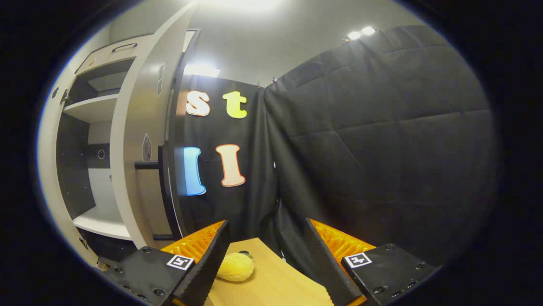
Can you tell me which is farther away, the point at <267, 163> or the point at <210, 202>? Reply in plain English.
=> The point at <267, 163>, it's more distant.
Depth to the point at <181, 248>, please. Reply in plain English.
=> Somewhere near 3.0 inches.
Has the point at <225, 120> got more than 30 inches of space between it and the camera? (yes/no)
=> Yes
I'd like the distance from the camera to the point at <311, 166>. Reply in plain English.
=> Close to 30.3 inches.
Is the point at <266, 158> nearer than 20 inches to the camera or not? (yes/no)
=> No
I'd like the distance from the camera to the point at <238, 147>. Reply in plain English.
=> Around 39.1 inches.
